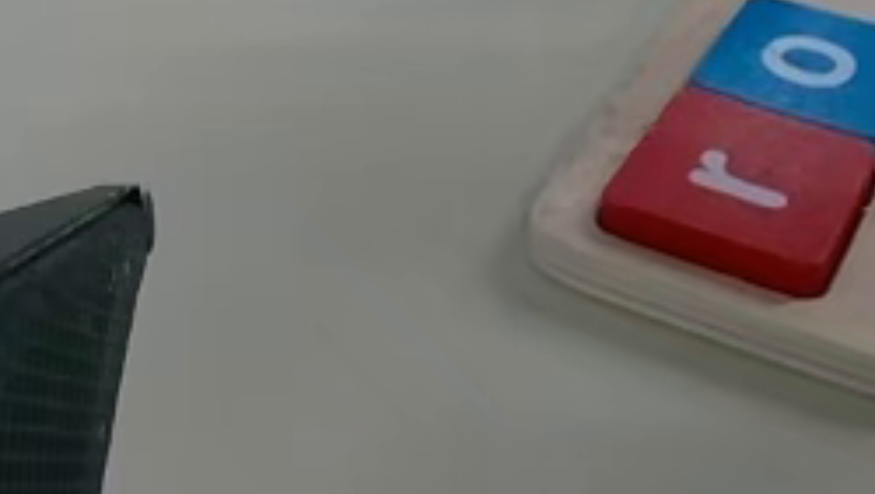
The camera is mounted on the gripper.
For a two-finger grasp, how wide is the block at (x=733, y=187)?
Best guess: 3.3 cm.
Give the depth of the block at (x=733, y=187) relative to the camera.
Approximately 19.6 cm.
